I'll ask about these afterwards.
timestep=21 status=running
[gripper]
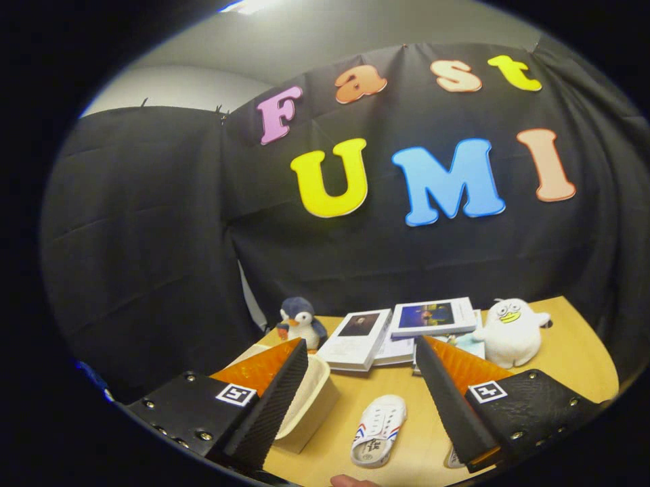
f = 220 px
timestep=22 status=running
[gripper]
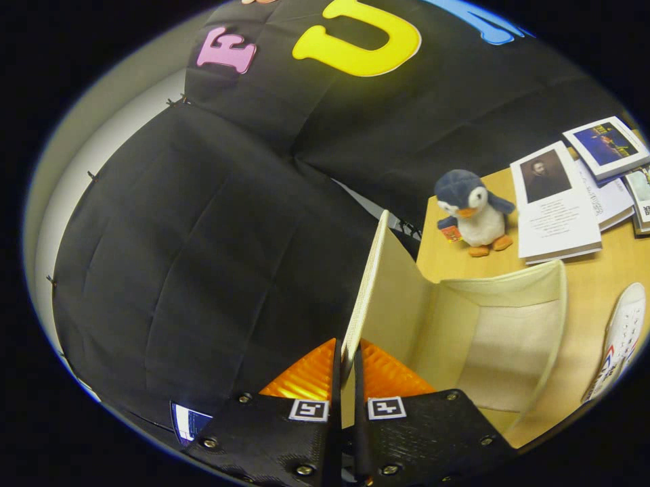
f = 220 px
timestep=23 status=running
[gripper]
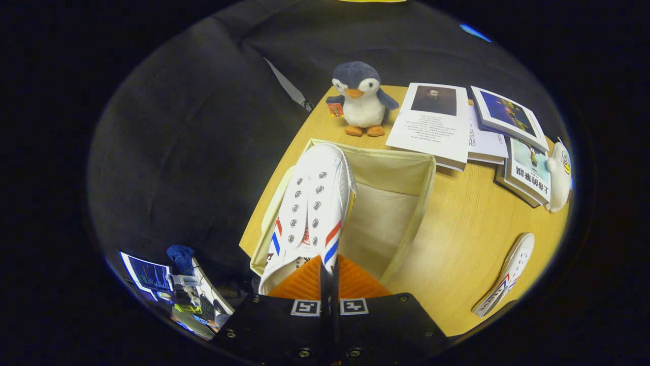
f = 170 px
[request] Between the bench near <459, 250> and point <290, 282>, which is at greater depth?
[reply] the bench near <459, 250>
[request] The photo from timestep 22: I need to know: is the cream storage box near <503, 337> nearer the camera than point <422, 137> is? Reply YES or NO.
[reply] YES
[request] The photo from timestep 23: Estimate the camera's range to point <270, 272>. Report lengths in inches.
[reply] 5.2 inches
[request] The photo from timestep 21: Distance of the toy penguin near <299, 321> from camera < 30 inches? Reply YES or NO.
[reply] YES
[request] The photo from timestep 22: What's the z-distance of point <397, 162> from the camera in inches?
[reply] 28.7 inches
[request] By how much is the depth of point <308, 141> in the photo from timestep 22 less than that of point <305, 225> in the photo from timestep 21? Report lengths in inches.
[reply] 5.7 inches
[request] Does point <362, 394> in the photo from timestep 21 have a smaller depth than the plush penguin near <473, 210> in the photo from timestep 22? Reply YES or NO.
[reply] NO
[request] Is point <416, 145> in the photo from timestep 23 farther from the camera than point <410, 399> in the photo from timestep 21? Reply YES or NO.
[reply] NO
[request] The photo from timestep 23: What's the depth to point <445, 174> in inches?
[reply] 12.0 inches
